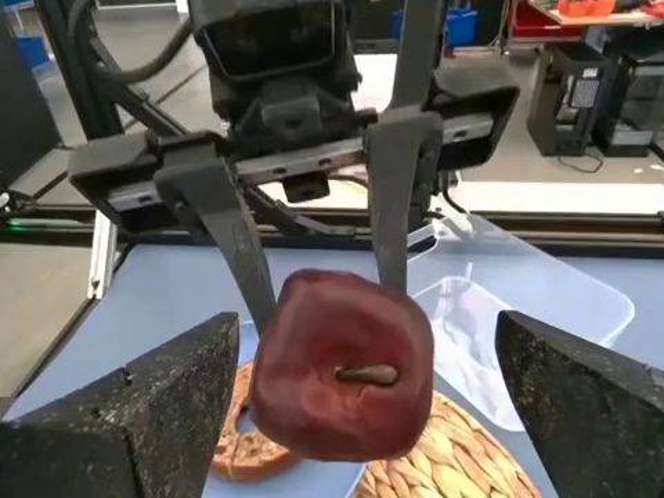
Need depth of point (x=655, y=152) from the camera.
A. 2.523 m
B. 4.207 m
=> A
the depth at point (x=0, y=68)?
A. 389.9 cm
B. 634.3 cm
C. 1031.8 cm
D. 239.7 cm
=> D
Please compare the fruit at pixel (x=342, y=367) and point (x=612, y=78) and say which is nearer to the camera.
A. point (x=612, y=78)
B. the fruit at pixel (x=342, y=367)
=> B
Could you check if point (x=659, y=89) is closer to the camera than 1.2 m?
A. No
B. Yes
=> A
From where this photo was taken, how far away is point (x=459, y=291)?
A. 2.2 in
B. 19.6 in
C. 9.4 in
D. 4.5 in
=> B
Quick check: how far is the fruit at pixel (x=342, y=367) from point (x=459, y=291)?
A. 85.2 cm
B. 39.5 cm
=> B
